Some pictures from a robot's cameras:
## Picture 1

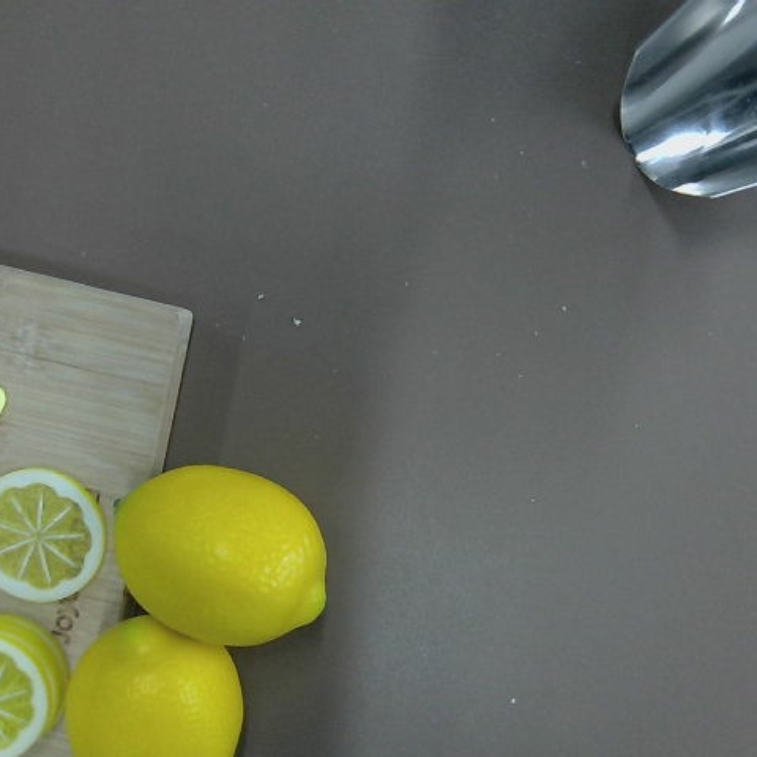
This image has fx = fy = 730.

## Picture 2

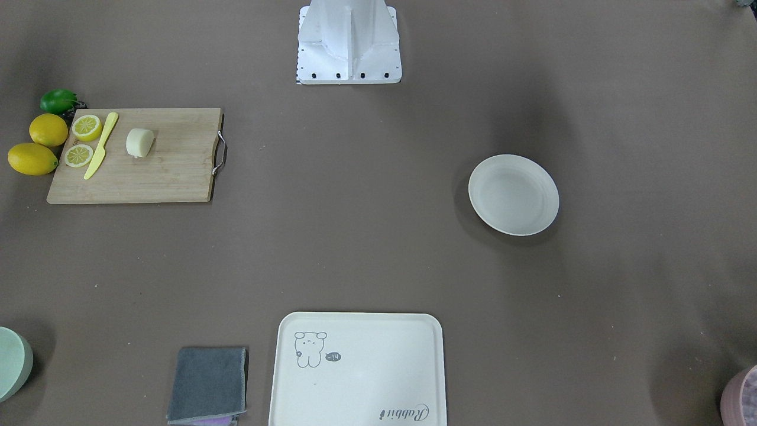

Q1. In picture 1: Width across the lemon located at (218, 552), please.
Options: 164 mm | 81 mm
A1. 81 mm

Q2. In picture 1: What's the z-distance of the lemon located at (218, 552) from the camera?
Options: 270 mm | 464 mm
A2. 270 mm

